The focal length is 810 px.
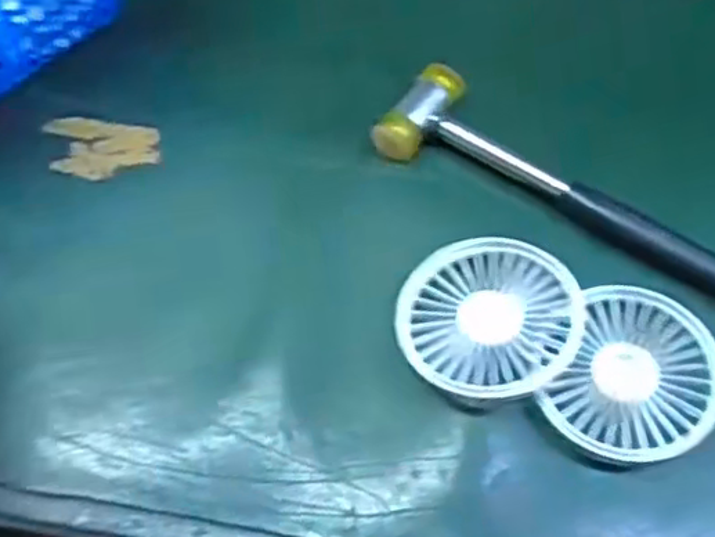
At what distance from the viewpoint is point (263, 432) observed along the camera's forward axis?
394 mm

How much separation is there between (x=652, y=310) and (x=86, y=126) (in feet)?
1.106

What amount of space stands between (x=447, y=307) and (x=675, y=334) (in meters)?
0.114

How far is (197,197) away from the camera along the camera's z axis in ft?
1.510

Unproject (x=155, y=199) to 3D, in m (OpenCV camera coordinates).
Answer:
(-0.113, -0.038, 0.462)

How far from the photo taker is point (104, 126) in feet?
1.605

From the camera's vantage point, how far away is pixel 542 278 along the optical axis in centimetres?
40.8

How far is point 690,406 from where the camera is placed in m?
0.373

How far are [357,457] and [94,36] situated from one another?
317 millimetres

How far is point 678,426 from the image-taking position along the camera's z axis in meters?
0.369

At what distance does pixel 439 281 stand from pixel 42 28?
0.271 m

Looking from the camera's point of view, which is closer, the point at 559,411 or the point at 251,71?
the point at 559,411

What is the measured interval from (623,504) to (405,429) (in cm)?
10.7

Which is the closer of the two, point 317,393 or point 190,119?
point 317,393

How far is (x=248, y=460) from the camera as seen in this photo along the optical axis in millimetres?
388

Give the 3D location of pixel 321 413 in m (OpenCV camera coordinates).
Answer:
(-0.018, 0.071, 0.399)

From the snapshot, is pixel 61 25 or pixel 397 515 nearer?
pixel 397 515

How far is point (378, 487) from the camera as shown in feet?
1.243

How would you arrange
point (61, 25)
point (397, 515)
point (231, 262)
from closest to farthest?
point (397, 515)
point (231, 262)
point (61, 25)

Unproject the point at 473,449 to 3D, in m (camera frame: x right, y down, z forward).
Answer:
(0.055, 0.086, 0.384)

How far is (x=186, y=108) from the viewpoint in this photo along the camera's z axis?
19.48 inches

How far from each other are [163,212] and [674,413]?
0.942 ft

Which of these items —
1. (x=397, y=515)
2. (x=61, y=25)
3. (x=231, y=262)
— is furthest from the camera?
(x=61, y=25)
